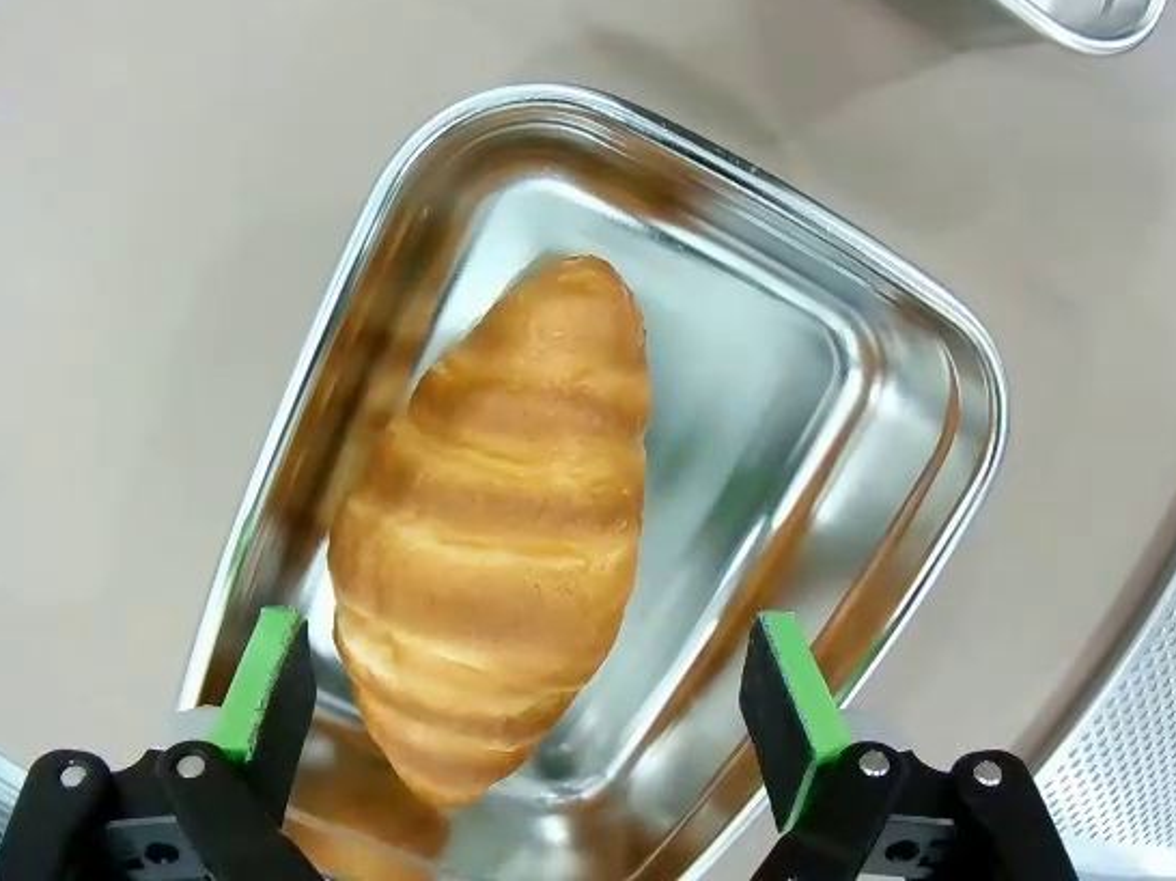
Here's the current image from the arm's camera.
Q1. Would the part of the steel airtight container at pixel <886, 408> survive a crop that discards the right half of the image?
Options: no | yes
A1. no

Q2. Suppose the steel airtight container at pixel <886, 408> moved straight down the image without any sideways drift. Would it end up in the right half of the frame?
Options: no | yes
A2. yes

